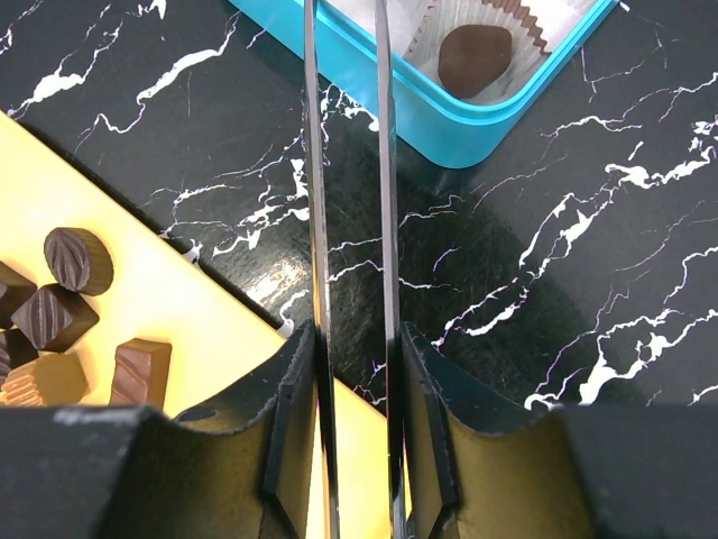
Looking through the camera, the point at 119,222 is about 21.7 centimeters away.
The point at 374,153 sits 21.7 centimeters from the camera.
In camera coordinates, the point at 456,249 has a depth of 21.1 centimeters.
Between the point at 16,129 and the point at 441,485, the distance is 25.5 centimeters.
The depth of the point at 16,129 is 21.3 centimeters.
